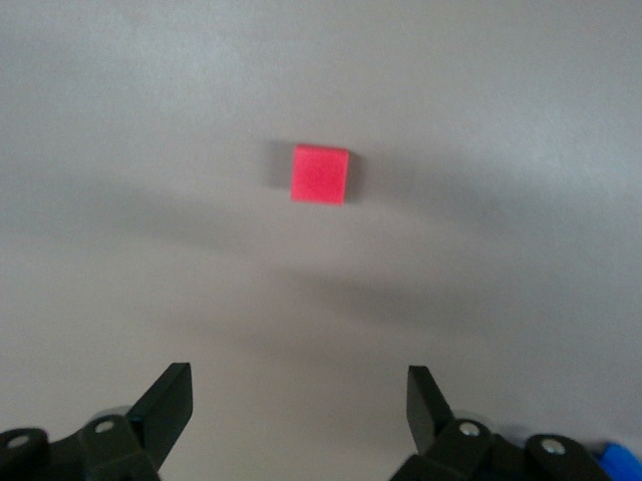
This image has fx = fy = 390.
The small bright red solid cube at pixel (319, 170) less wide than 5.4 centimeters? Answer yes or no.
yes

